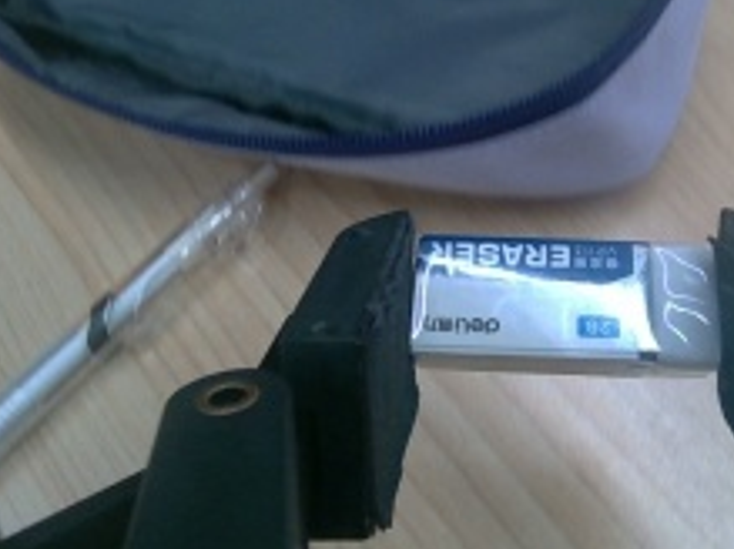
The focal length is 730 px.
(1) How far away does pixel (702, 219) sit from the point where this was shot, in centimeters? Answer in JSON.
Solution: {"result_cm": 18.0}
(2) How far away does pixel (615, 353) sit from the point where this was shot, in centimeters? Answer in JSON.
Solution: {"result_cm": 8.1}
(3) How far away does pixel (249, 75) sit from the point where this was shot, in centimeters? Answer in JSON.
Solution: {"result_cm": 21.0}
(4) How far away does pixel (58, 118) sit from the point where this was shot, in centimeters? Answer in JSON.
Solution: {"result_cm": 23.5}
